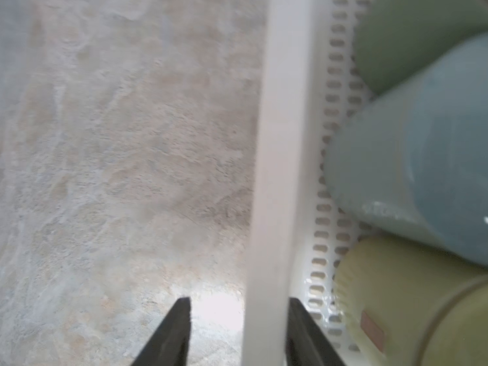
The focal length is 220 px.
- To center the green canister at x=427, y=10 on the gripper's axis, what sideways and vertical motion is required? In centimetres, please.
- 8.0cm to the right; 10.6cm up
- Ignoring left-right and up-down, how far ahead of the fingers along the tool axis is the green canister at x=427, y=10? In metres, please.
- about 0.052m
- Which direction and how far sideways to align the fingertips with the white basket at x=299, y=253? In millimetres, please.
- 40mm to the right
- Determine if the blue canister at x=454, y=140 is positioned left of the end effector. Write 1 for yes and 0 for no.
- 0
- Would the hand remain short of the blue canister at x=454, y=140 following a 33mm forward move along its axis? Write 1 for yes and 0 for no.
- 0
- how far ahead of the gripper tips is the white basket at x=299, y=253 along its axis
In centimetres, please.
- about 4.6cm
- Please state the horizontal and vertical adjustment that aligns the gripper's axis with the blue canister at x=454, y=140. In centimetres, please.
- 7.7cm to the right; 6.4cm up
